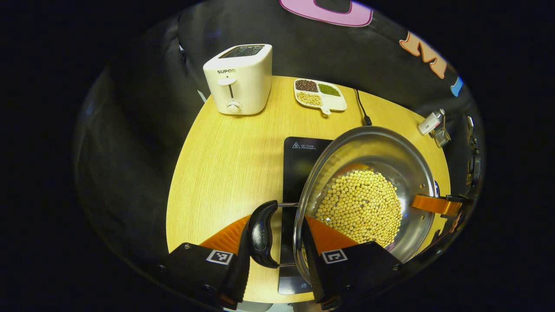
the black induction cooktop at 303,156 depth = 22.3 cm
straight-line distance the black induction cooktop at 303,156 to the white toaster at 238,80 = 19.7 cm
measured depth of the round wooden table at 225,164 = 24.5 cm
